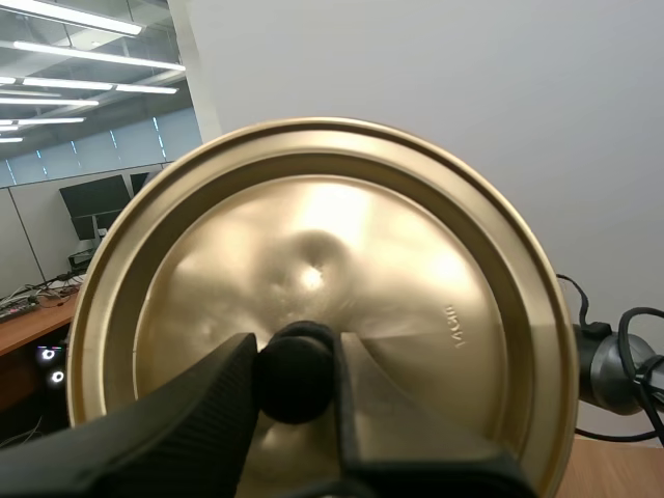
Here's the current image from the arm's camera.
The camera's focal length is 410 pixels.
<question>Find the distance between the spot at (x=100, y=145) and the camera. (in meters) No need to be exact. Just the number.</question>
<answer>4.0</answer>
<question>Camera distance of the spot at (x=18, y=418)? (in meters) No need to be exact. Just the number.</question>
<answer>1.7</answer>
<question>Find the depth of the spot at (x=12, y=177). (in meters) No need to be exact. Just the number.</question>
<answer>3.8</answer>
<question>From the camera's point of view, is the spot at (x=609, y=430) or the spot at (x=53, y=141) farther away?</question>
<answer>spot at (x=53, y=141)</answer>
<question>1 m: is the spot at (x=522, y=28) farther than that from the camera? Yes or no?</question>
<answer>no</answer>
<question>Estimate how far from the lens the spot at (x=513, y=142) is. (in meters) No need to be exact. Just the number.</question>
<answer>0.5</answer>
